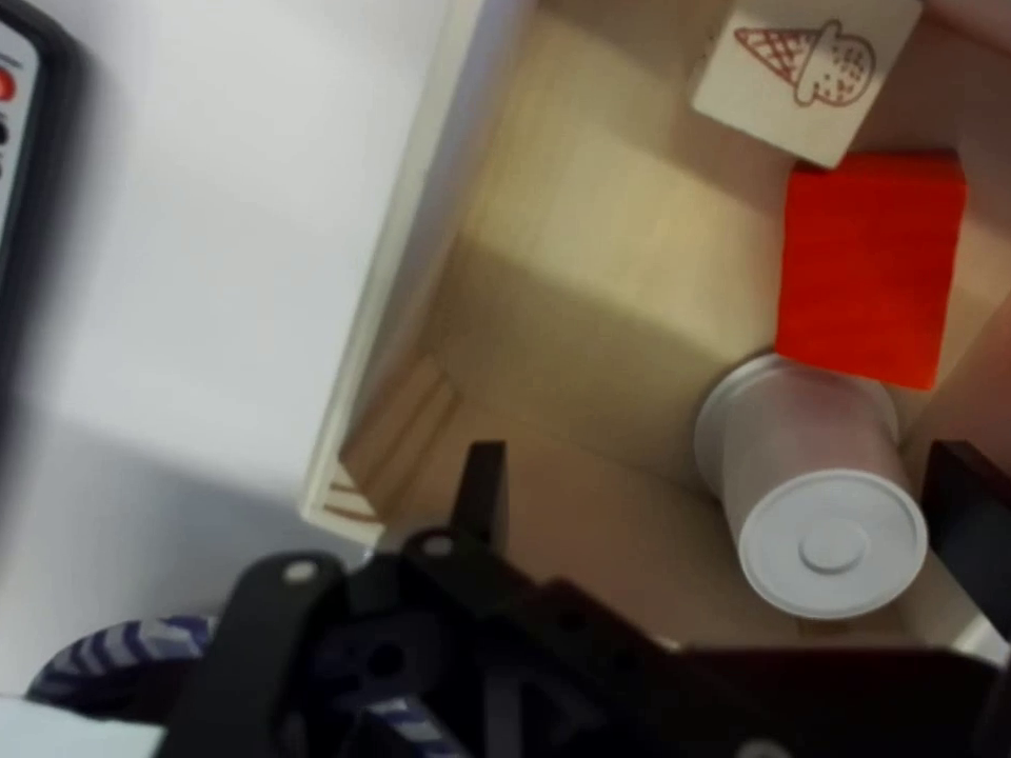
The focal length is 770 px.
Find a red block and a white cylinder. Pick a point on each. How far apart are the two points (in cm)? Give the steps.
Red block: pixel (876, 208), depth ≈ 15.7 cm
White cylinder: pixel (796, 424), depth ≈ 17.1 cm
Offset in the image plane ≈ 4.6 cm
Depth offset = 17.1 - 15.7 = 1.4 cm
Distance = √(offset in the image plane² + depth offset²) = √(4.6² + 1.4²) = 4.8 cm
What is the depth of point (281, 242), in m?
0.198
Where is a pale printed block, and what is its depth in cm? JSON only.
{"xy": [800, 59], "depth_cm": 13.9}
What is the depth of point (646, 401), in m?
0.206
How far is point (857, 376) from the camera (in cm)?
18.9
